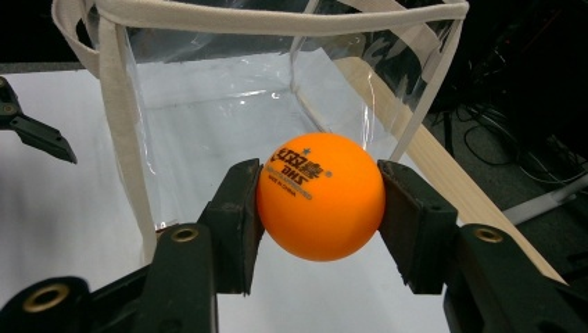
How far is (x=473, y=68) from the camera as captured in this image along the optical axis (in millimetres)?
1541

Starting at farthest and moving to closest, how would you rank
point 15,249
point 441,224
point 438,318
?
1. point 438,318
2. point 15,249
3. point 441,224

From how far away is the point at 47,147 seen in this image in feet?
0.685

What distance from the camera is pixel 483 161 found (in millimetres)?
1457

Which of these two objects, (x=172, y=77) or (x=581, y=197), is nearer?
(x=172, y=77)

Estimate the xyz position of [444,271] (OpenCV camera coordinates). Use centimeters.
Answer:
(3.6, 2.5, 7.2)

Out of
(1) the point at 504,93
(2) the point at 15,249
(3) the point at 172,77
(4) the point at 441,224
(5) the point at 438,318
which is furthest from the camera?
(1) the point at 504,93

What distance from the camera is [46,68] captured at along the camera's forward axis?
1057 mm

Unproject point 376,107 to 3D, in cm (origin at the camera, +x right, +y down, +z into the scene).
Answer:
(12.8, -9.0, 46.3)

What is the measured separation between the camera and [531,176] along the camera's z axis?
1.455 metres

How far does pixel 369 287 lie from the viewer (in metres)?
0.290

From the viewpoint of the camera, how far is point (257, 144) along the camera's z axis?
14.52 inches

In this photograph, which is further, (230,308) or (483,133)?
(483,133)

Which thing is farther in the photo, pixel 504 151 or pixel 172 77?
pixel 504 151

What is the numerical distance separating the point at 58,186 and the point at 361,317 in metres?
0.308

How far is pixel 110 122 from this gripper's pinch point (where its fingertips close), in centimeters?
9.9

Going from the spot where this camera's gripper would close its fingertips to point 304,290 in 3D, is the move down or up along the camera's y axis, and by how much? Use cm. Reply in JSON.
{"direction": "down", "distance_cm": 10.7}

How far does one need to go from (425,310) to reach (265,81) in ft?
1.149

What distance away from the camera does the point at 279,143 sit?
37.9 centimetres

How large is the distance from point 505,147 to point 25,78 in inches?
73.34

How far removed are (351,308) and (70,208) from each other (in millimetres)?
274

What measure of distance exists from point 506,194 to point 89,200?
5.173 ft

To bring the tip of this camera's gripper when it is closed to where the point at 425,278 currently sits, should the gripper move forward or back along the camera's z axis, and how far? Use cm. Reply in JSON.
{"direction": "back", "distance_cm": 3.9}

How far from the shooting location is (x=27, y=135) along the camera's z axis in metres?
0.204

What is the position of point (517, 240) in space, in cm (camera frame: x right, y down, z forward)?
(29.2, 9.7, 38.8)

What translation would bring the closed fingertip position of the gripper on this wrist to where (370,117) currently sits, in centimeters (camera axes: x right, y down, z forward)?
(10.7, -7.9, 33.8)

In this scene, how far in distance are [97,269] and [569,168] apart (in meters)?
1.989
